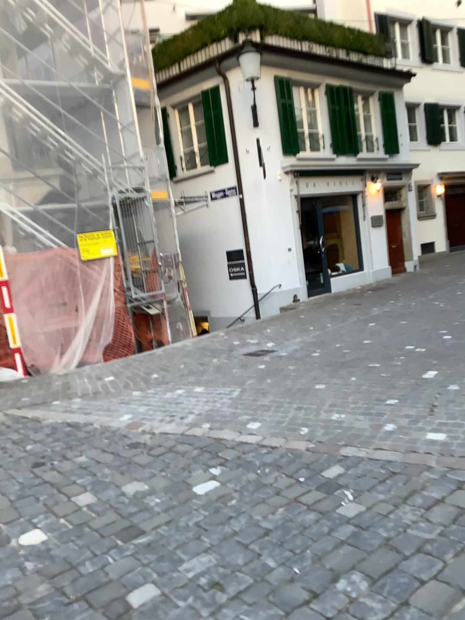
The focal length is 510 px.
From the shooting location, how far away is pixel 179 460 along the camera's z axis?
3.65 metres

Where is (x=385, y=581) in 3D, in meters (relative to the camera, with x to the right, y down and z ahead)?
(0.62, 1.12, 2.06)

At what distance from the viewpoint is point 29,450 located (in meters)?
4.22

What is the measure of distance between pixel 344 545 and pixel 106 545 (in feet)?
3.93

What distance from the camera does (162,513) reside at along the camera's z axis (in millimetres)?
2898

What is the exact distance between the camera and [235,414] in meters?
4.55

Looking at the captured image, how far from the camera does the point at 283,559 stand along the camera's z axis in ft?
7.53

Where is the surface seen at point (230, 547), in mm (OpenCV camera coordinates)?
(-6, 1172, 2453)

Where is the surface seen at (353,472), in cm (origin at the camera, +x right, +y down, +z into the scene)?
(74, 102, 309)

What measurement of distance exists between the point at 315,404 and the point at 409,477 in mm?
1586

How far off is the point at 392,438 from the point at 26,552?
235 cm

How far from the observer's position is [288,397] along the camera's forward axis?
189 inches

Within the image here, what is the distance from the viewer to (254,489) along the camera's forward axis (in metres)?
3.04

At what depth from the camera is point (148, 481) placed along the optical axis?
335cm

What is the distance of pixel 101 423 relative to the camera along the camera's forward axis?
473cm
